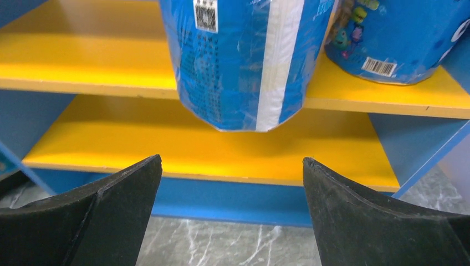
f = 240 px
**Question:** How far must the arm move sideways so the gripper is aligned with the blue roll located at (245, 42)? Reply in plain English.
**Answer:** About 0.009 m to the right, I think.

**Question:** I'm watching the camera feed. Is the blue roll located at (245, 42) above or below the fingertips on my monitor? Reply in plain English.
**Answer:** The blue roll located at (245, 42) appears above the fingertips in the picture.

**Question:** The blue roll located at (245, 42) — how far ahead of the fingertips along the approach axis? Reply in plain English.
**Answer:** I'd say 0.032 m.

